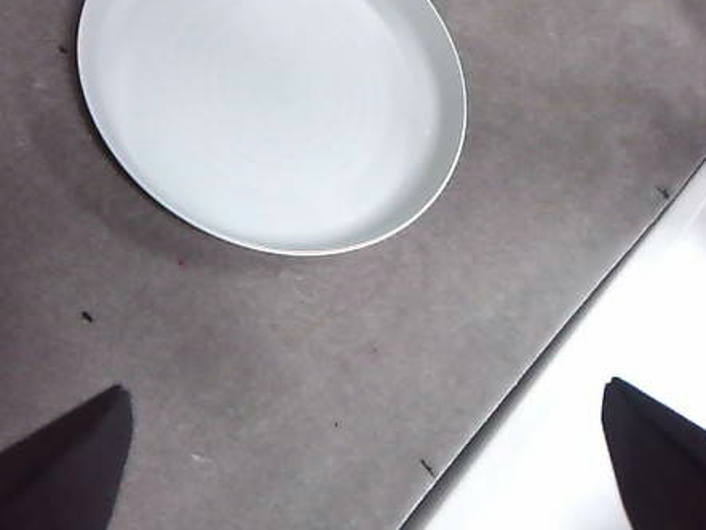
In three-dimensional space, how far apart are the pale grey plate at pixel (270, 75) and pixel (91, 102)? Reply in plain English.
~0.087 m
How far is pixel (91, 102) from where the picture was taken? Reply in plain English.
Roughly 0.308 m.
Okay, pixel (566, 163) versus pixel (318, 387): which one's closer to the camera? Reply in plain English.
That's pixel (318, 387).
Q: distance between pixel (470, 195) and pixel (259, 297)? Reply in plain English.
About 0.127 m.
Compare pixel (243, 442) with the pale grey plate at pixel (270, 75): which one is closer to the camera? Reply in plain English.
Pixel (243, 442), I think.
